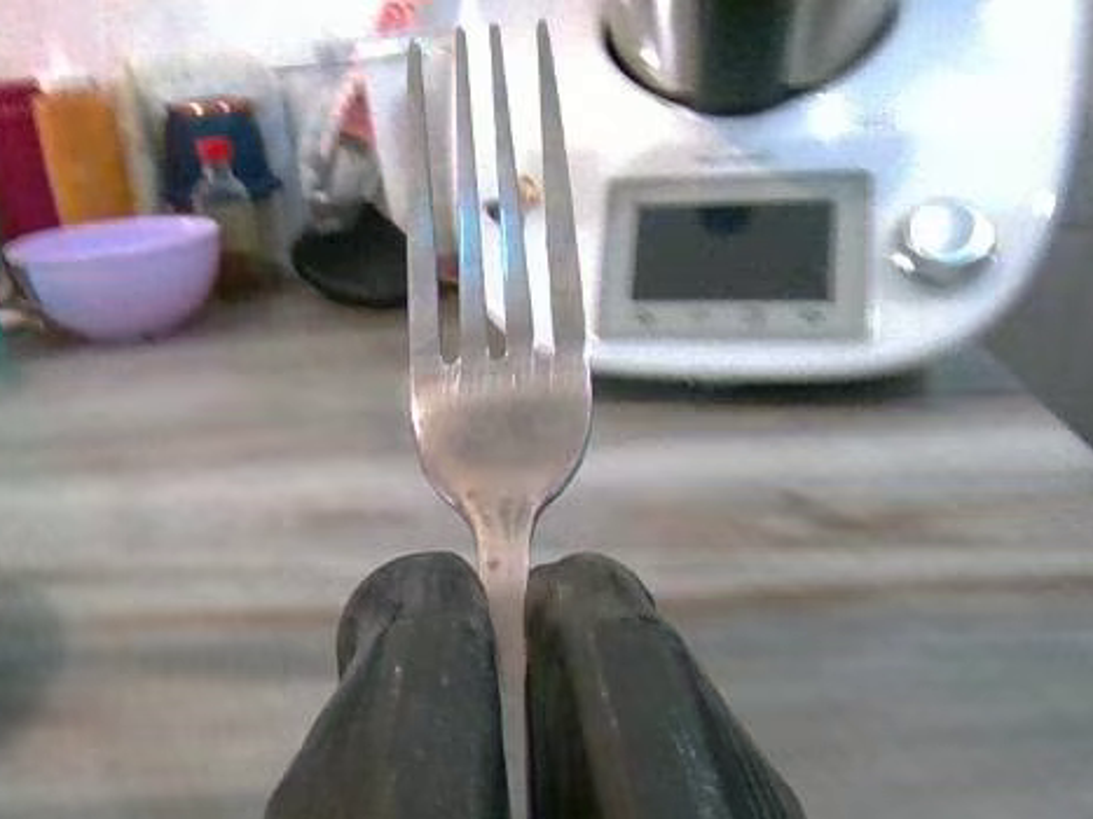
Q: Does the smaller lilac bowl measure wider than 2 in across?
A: Yes.
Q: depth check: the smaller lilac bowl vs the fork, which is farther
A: The smaller lilac bowl.
